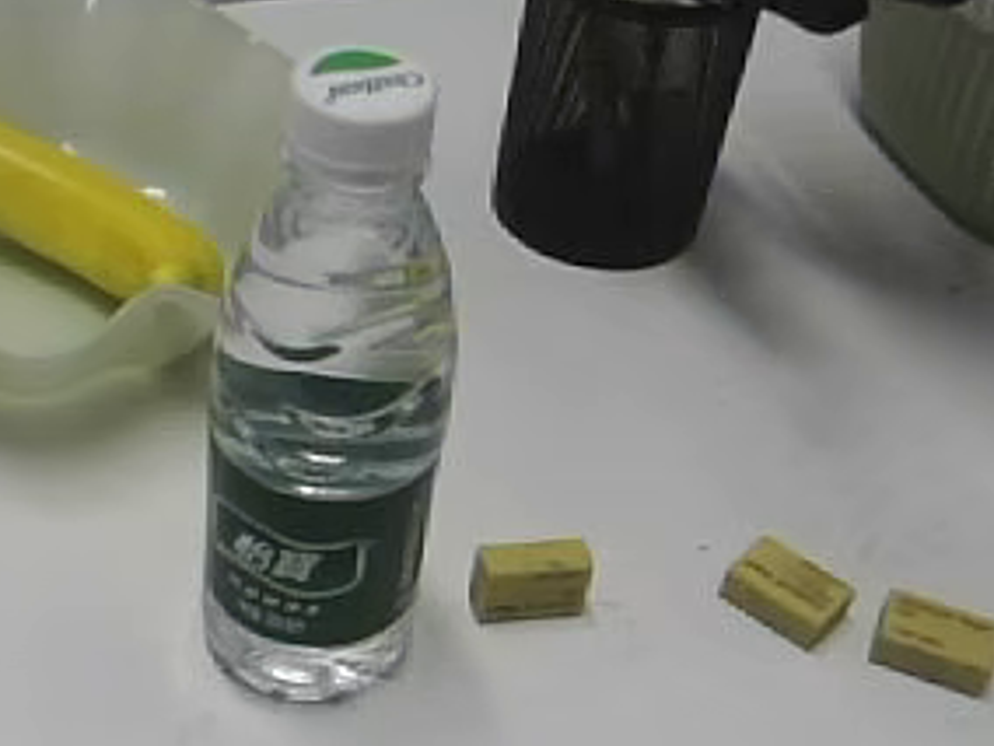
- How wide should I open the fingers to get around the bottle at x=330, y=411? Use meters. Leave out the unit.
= 0.055
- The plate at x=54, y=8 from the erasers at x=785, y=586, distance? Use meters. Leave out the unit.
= 0.329
